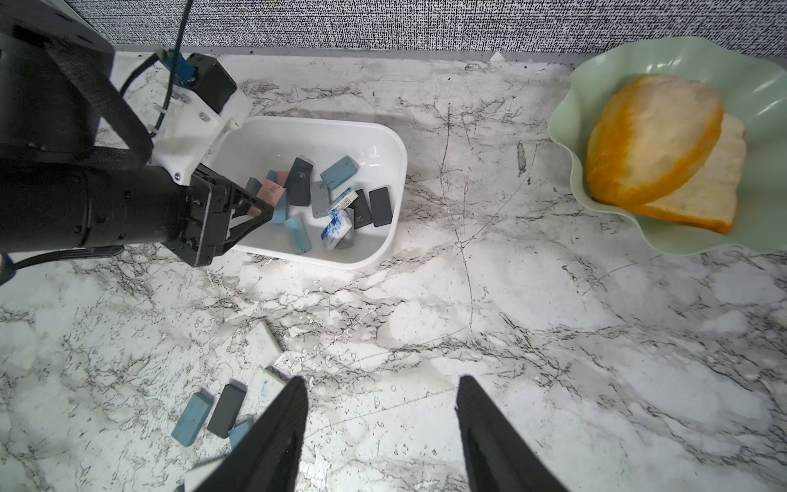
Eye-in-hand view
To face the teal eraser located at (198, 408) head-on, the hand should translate 8 inches to the left and 8 inches down.
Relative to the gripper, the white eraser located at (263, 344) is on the left.
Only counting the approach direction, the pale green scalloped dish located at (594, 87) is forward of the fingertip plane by 12 inches.
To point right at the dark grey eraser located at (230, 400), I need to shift 7 inches to the left and 8 inches down.
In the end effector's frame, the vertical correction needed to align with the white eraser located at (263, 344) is 6 inches down.
